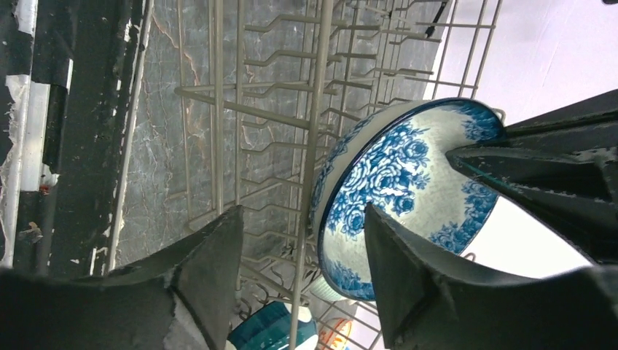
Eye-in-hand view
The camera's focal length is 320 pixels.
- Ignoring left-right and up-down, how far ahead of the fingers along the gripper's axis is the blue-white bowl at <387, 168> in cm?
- 4.4 centimeters ahead.
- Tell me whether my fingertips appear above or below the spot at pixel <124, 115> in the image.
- The fingertips appear below the spot at pixel <124, 115> in the image.
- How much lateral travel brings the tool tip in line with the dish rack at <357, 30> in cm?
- It comes to 7.4 centimeters right.
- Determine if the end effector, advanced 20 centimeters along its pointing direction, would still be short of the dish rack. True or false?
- true
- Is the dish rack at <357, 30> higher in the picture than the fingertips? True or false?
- True.
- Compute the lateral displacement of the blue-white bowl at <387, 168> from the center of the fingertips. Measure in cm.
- Just about 5.0 centimeters right.
